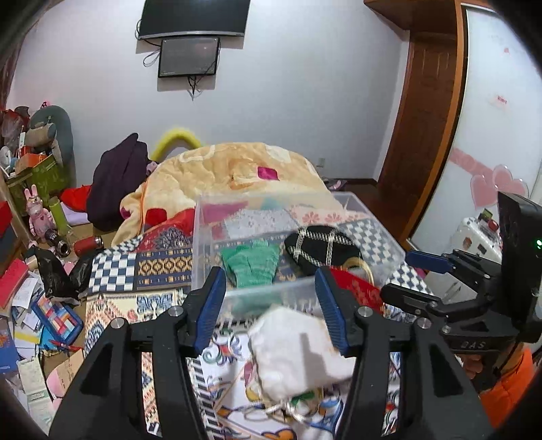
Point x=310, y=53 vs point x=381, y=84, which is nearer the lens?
Point x=310, y=53 is in front.
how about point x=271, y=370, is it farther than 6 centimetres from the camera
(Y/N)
Y.
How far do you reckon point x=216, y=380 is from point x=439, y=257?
I'd say 26 centimetres.
